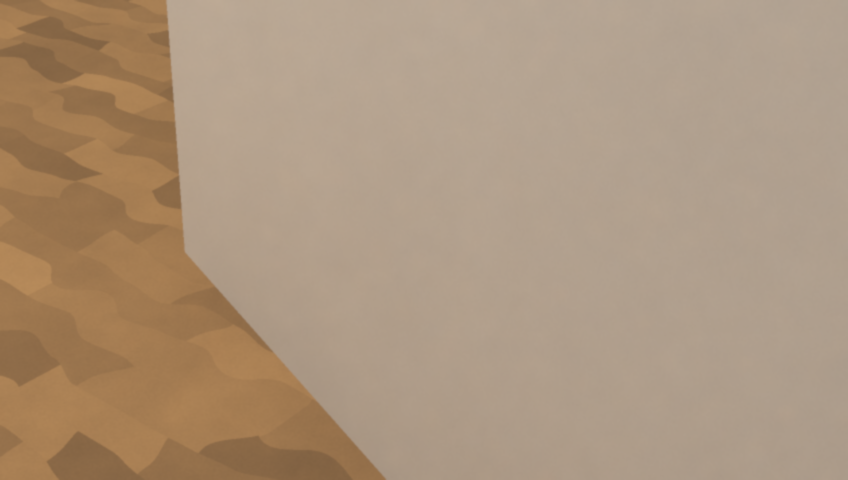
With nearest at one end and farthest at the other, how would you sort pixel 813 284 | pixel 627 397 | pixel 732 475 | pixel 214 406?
pixel 813 284
pixel 732 475
pixel 627 397
pixel 214 406

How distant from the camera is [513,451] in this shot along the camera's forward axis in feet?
0.963

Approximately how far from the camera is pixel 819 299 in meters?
0.198

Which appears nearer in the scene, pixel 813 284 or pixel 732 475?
pixel 813 284

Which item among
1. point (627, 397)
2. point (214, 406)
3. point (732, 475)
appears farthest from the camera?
point (214, 406)

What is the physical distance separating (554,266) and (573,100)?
0.038 m

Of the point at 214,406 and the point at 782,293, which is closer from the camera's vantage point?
the point at 782,293

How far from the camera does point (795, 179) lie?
19.6 centimetres

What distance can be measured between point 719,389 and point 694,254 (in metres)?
0.026

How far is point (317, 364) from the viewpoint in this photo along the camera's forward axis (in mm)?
385

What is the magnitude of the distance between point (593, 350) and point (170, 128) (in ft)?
1.162

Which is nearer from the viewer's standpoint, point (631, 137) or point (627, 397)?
point (631, 137)

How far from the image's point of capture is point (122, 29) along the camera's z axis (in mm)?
674

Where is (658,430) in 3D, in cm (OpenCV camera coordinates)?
(4.7, 3.8, 24.3)

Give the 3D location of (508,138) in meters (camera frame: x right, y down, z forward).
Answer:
(0.018, -0.022, 0.263)

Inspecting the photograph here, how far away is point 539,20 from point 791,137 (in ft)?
0.217

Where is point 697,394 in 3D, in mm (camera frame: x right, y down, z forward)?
(51, 29, 230)

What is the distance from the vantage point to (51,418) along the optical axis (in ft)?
1.247

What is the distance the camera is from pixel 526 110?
0.254 meters

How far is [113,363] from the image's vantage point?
0.406 meters

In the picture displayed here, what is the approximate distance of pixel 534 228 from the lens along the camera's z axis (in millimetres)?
263

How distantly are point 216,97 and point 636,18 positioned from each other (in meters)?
0.212

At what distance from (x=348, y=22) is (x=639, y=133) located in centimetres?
11.0
